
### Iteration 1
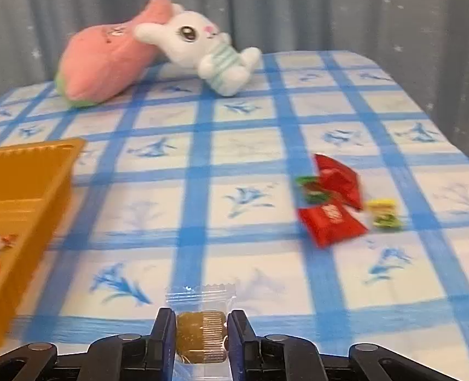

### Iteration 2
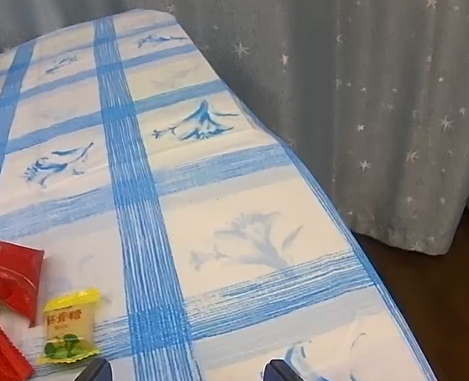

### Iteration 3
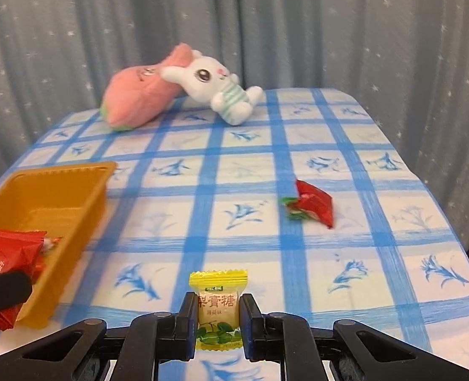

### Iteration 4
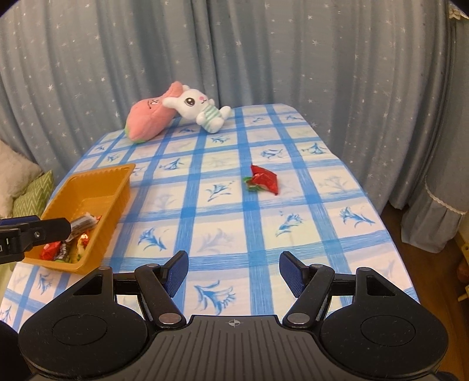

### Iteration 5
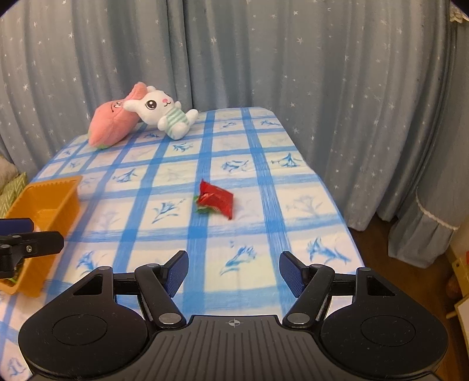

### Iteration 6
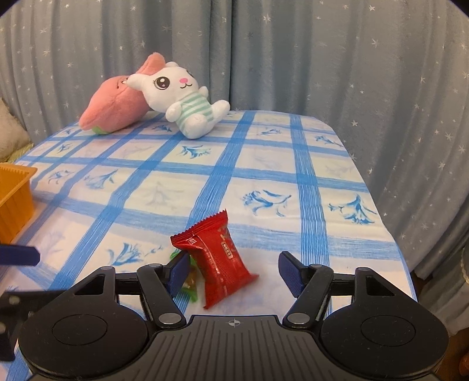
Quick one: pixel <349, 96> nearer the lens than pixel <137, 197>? No
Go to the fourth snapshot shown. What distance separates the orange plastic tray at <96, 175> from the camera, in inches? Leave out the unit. 17.3
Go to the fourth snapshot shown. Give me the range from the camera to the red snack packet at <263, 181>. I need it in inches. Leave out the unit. 15.8
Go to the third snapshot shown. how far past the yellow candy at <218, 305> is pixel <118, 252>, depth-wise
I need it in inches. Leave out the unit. 9.5
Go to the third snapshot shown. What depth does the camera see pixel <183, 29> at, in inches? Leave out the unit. 28.1
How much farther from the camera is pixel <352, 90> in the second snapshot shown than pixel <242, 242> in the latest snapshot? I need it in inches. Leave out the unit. 30.3
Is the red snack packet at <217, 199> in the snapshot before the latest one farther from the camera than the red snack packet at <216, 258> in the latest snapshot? Yes
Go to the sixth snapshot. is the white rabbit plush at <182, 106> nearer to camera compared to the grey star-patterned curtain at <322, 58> Yes
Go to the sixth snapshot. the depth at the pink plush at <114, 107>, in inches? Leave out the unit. 14.9
